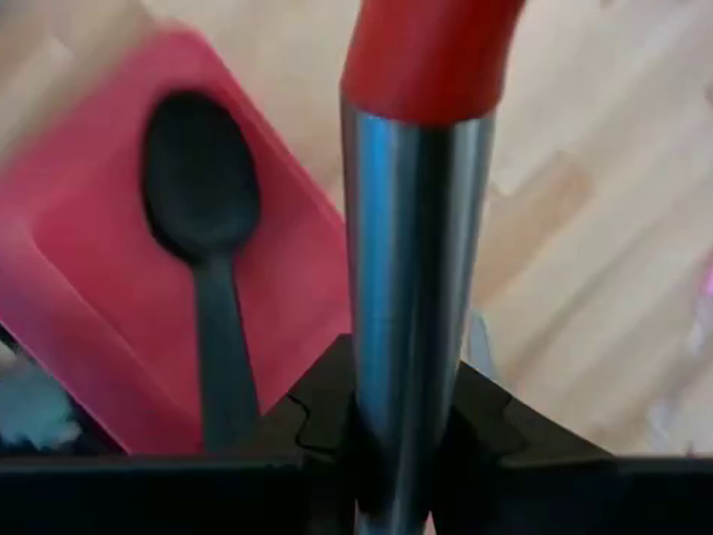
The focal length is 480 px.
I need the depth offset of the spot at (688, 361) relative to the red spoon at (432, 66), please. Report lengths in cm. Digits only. 32.5
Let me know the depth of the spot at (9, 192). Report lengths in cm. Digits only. 30.5
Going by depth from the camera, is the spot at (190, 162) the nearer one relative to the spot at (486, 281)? Yes
